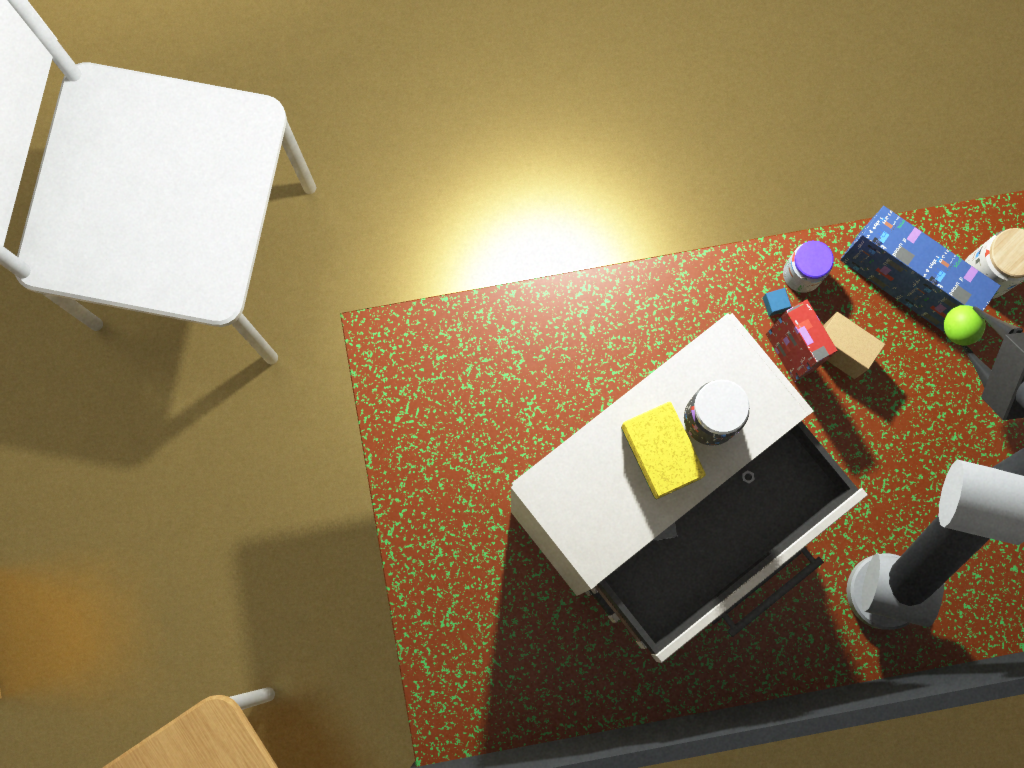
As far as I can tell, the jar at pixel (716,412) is 1.81m from the camera.
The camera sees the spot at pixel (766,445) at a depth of 1.91m.
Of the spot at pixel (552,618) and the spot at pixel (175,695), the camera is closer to the spot at pixel (552,618).
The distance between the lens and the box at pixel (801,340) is 2.19m.
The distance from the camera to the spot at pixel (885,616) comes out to 2.17m.
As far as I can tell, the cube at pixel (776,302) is 2.34m from the camera.
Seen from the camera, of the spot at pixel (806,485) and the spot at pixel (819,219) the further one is the spot at pixel (819,219).
